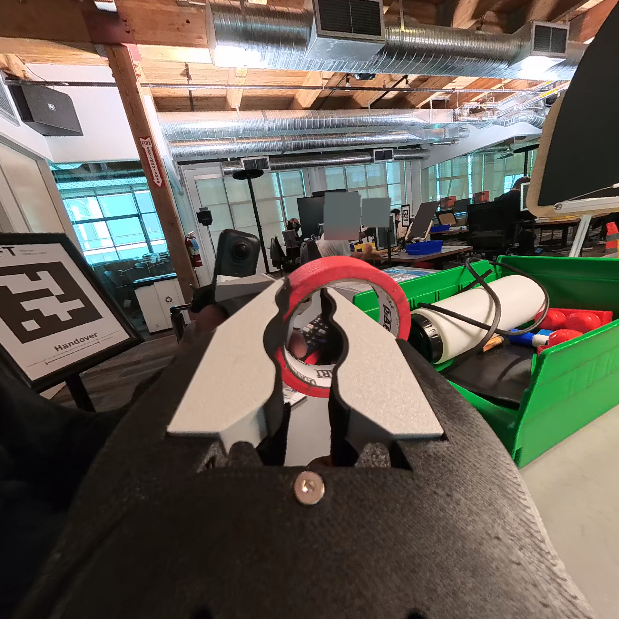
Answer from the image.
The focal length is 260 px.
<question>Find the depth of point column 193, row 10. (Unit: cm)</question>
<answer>234 centimeters</answer>
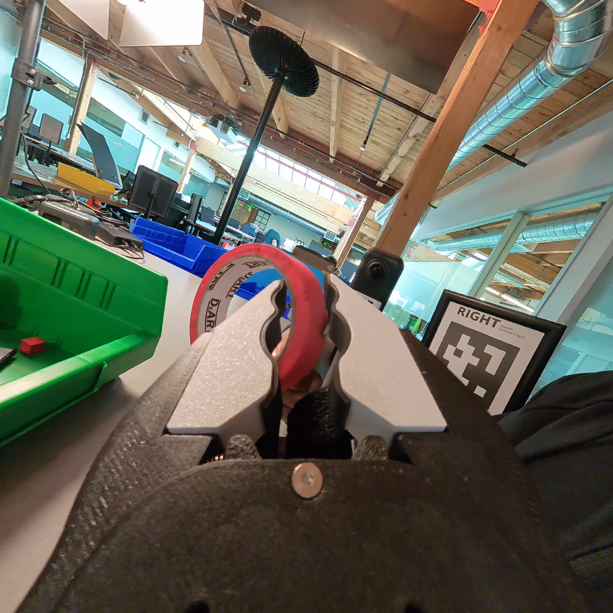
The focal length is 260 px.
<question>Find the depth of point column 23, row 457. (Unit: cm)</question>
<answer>15 centimeters</answer>
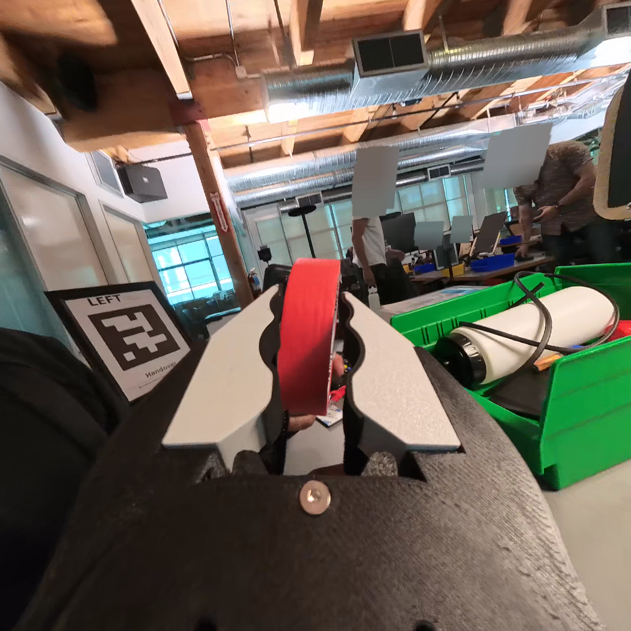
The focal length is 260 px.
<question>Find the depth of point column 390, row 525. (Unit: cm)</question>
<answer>5 centimeters</answer>
